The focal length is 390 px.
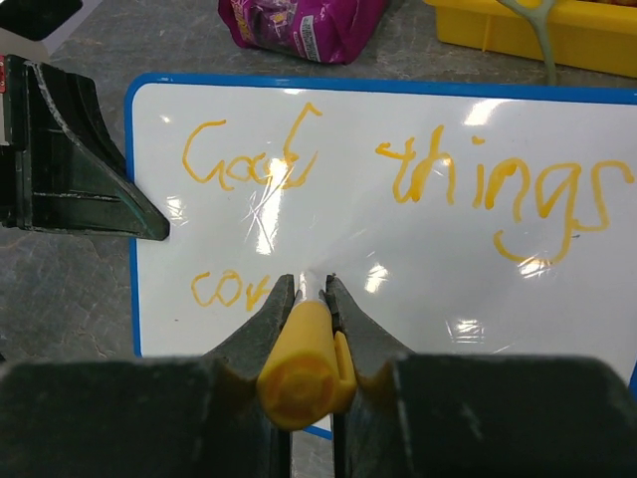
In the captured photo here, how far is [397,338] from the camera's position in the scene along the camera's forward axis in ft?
0.687

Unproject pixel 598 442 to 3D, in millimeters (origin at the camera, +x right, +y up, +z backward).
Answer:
(22, -16, -30)

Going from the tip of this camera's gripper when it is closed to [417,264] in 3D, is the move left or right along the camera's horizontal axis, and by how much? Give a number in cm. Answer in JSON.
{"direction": "right", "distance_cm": 5.3}

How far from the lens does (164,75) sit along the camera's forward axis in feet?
0.749

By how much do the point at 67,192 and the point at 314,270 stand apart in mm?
161

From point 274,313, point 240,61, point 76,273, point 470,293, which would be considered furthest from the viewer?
point 240,61

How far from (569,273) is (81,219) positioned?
0.895 ft

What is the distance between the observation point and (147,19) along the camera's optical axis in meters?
0.501

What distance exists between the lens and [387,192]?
194 mm

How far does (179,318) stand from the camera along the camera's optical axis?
0.269 m

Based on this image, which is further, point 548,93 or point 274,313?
point 548,93

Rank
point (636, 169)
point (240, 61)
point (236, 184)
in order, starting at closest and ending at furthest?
point (636, 169), point (236, 184), point (240, 61)

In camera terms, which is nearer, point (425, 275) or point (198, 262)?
point (425, 275)

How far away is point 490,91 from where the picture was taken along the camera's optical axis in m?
0.168

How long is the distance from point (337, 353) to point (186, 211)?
19.0cm

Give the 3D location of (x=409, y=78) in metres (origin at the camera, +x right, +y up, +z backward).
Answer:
(0.087, 0.151, -0.363)

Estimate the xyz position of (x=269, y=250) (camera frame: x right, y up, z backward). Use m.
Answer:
(-0.028, -0.006, -0.228)

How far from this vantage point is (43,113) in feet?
0.741

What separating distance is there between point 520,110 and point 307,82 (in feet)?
0.329

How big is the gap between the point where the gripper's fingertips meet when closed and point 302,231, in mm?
72

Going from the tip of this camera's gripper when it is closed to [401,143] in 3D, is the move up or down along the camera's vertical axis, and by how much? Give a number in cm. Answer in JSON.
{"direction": "up", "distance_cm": 6.4}

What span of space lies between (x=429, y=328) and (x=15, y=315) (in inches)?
15.45

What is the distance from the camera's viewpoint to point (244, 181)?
224 mm

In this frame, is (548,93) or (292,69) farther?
(292,69)

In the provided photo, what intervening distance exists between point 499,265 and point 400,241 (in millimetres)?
47

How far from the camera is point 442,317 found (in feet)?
0.648

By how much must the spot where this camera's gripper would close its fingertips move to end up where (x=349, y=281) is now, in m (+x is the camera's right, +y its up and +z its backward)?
(0.020, -0.005, -0.064)
